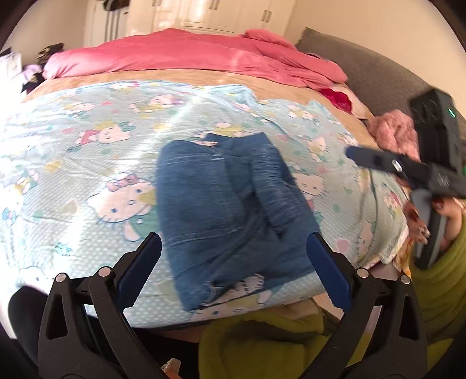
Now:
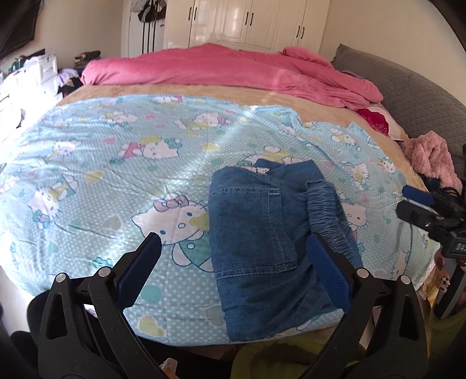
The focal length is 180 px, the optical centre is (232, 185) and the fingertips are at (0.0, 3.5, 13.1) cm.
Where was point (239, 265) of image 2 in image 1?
[186, 230]
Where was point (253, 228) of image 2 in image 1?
[198, 193]
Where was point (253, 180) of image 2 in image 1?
[198, 151]
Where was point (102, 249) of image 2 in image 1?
[62, 234]
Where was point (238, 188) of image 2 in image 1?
[182, 157]
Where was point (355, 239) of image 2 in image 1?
[311, 208]
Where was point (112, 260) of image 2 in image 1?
[71, 244]
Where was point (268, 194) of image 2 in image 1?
[211, 159]
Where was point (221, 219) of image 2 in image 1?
[166, 189]
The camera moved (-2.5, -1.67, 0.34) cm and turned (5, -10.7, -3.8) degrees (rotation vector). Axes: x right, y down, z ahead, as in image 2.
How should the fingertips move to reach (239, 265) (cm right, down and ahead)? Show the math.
Match in image 1: (186, 230)
Lens distortion: too large to triangulate
Depth ≈ 14.5 cm
Right of the camera ≈ 0.6 cm
Down from the camera ≈ 6.9 cm
From the fingertips = (right, down, depth) − fingertips = (0.6, 6.9, 14.5) − (0.0, 3.5, 13.1) = (0.6, 3.4, 1.4) cm
Between the fingers? no
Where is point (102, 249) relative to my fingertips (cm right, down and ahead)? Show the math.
Match in image 1: (62, 234)
Lens distortion: too large to triangulate
Depth ≈ 15.9 cm
Right of the camera ≈ -15.1 cm
Down from the camera ≈ 7.4 cm
From the fingertips = (right, down, depth) − fingertips = (-15.1, 7.4, 15.9) − (0.0, 3.5, 13.1) = (-15.1, 3.9, 2.8) cm
Between the fingers? no
